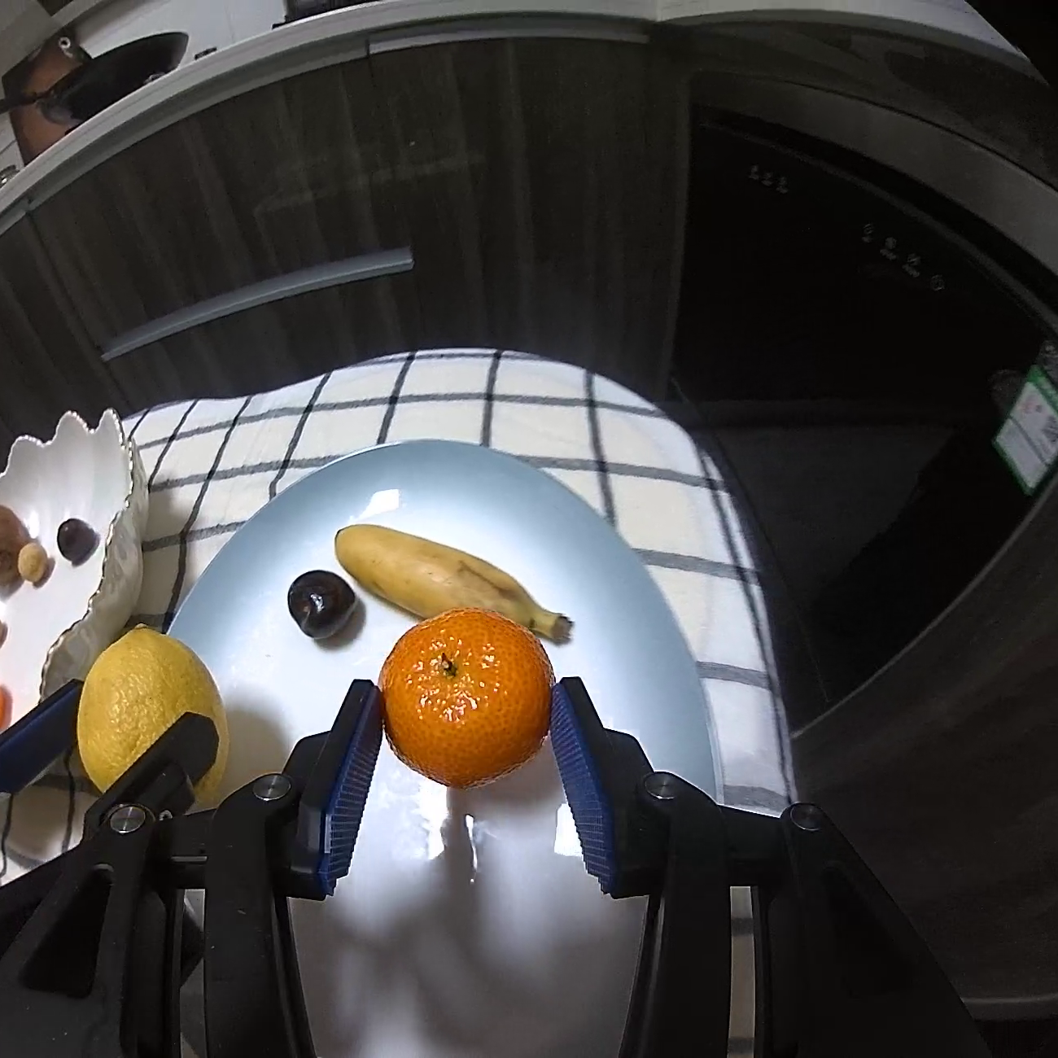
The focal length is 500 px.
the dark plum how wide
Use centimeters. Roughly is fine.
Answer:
Approximately 3 cm.
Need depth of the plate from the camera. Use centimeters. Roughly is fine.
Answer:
Looks like 24 cm.
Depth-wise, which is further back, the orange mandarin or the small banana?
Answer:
The small banana is the farther one.
